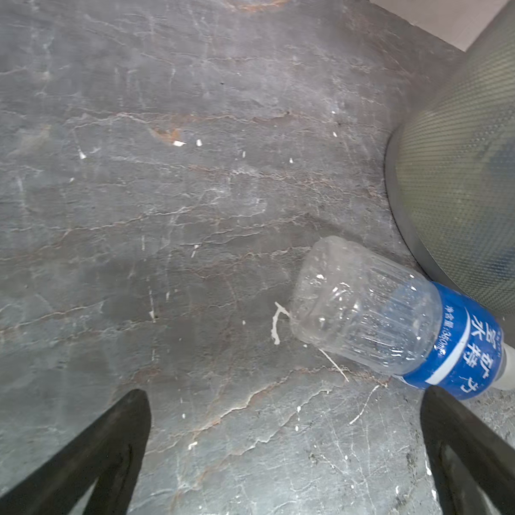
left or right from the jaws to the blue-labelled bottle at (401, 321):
Right
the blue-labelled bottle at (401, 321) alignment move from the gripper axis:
Right: 6.8 cm, then down: 2.4 cm
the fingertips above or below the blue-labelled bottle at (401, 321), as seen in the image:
Below
